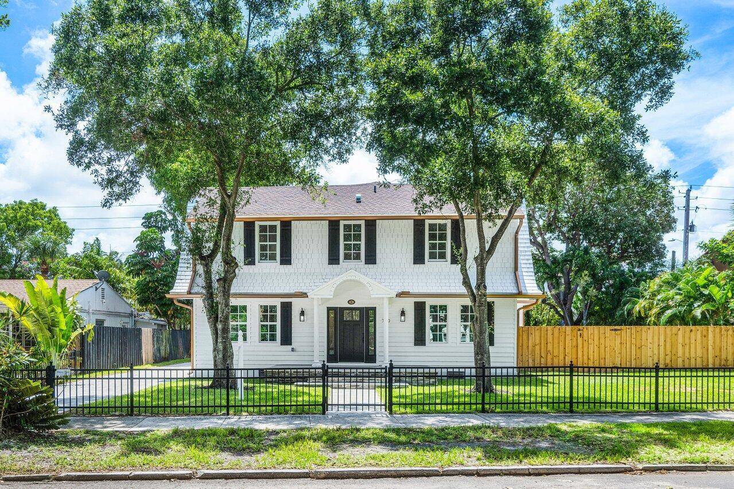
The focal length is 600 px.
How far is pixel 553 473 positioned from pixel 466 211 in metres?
10.7

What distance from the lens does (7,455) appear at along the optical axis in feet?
29.6

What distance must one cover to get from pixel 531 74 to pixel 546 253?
22.6 meters

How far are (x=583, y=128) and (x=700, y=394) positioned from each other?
7.97 m

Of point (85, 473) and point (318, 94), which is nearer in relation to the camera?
point (85, 473)

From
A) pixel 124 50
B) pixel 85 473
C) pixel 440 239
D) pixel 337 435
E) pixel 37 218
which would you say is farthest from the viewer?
pixel 37 218

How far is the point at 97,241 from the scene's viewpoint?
46812mm

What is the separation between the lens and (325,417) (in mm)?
12328

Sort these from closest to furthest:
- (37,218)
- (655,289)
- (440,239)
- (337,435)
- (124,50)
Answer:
(337,435), (124,50), (440,239), (655,289), (37,218)

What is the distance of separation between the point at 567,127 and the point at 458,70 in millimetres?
3051

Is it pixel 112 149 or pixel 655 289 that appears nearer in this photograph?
pixel 112 149

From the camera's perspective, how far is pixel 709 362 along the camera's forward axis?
74.5 feet

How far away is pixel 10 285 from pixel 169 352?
828 centimetres

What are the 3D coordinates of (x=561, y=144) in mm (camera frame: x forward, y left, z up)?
(15773, -5134, 2635)

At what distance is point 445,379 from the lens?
20625 mm

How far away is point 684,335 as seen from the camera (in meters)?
22.9

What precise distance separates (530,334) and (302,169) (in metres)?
11.4

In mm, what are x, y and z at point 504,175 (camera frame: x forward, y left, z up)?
(15008, -3444, 1729)

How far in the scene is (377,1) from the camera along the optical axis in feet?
52.7

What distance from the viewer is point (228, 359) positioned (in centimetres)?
1681

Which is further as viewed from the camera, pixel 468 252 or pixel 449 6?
pixel 468 252

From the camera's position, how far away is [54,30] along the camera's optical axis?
15352 millimetres

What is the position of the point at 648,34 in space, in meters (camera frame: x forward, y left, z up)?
(17.73, -8.36, 6.25)
